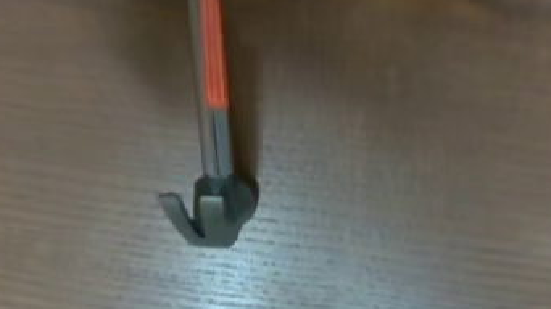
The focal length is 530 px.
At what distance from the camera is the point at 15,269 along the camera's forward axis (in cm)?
19.8

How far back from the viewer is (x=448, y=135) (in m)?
0.186

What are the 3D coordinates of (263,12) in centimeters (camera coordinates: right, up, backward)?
(-0.4, 4.7, -18.1)

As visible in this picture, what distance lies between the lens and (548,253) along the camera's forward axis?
193mm

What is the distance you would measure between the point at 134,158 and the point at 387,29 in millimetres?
99

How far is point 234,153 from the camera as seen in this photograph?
7.44 inches

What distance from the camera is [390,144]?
0.187m

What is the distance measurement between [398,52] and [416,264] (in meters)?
0.078

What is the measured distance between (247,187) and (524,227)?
103 millimetres

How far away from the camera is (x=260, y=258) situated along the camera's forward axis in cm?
19.6

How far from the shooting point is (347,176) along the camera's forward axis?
18.9 centimetres

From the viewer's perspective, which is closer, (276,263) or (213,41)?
(213,41)

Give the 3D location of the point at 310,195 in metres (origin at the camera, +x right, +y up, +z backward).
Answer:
(0.013, -0.015, -0.191)

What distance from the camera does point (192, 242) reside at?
0.194 metres

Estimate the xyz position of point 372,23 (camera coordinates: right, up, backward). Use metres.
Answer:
(0.032, 0.043, -0.181)

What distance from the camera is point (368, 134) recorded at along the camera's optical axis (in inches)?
7.36

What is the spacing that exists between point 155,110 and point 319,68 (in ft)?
0.194

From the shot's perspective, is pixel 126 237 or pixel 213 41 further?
pixel 126 237

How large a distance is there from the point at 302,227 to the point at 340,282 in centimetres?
2.7
